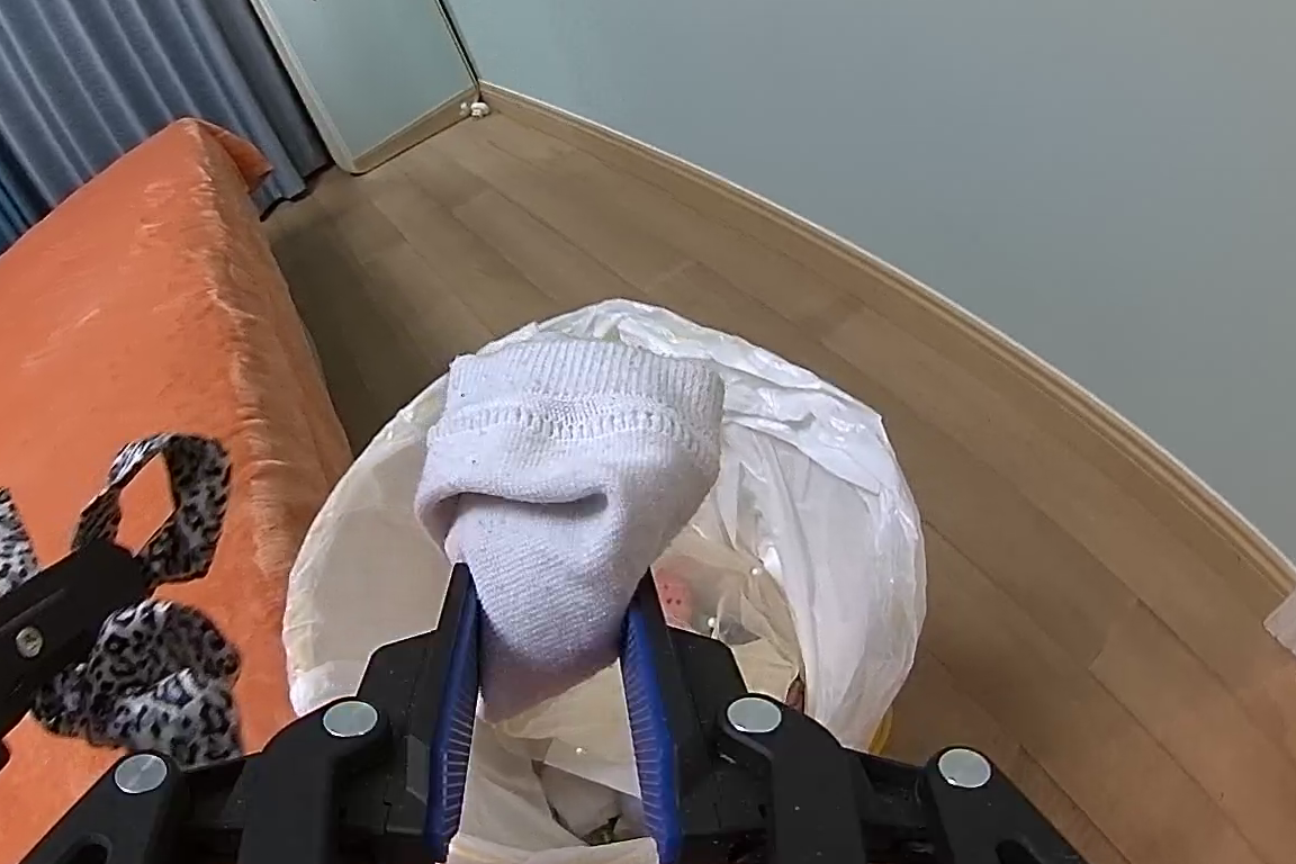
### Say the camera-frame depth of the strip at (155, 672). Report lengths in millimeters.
113 mm

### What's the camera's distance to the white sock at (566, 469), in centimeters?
10.7 cm

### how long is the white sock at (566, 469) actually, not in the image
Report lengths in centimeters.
6.6 cm

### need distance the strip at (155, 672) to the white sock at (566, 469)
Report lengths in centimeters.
8.9 cm

